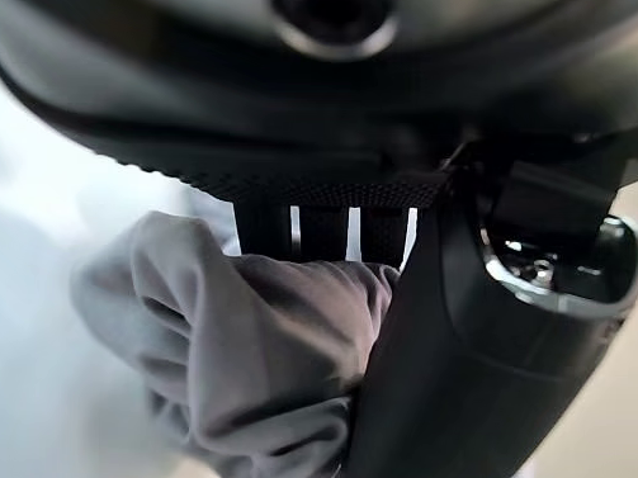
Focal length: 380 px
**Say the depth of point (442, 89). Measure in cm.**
5.3 centimetres

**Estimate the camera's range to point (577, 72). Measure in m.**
0.050 metres

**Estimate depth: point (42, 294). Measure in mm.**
147 millimetres

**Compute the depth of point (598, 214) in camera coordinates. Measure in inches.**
2.3 inches

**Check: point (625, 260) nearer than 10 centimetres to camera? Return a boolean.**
true

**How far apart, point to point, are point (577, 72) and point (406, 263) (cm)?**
4.5 centimetres

